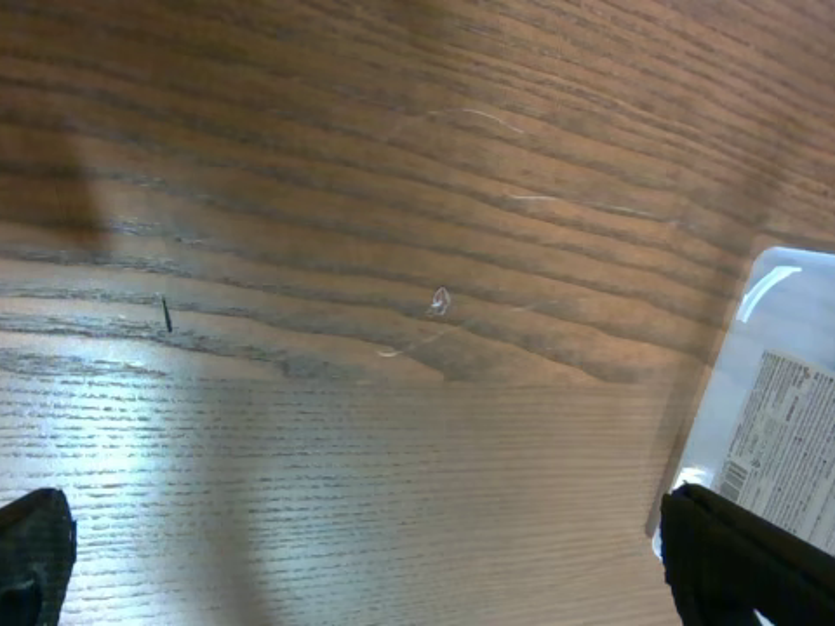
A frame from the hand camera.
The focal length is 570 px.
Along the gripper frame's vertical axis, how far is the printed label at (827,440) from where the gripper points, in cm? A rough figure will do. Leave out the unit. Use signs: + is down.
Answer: 6
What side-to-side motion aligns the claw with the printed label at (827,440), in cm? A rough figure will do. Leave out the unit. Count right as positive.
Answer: 16
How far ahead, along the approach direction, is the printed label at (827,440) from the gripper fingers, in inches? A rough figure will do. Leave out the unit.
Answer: 4
